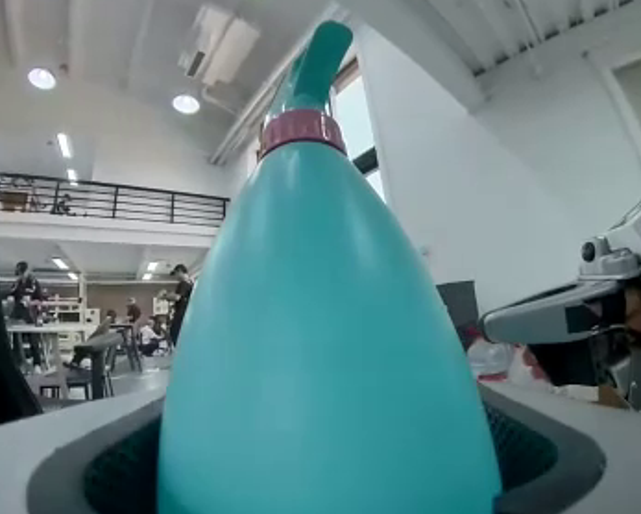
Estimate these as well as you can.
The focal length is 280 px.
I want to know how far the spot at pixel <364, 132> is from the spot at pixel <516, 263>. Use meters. 2.650 m
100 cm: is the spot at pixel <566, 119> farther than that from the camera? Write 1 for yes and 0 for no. 1
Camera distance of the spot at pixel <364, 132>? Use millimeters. 3645 mm
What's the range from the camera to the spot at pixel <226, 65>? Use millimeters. 4242 mm
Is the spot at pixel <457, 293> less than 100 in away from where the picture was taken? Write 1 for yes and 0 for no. 1
